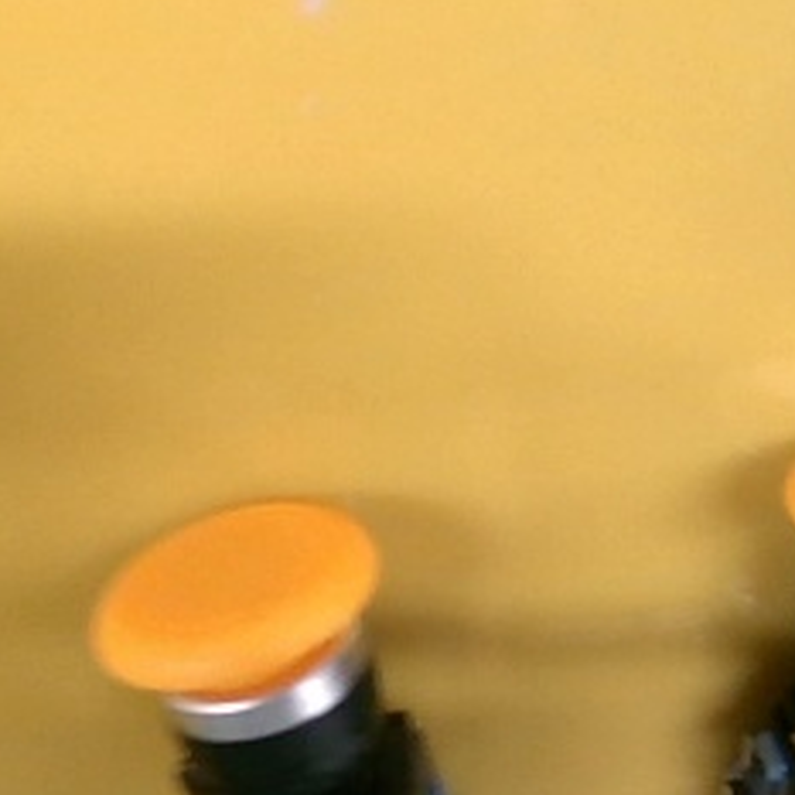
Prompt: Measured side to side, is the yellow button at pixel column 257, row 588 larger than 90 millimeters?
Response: no

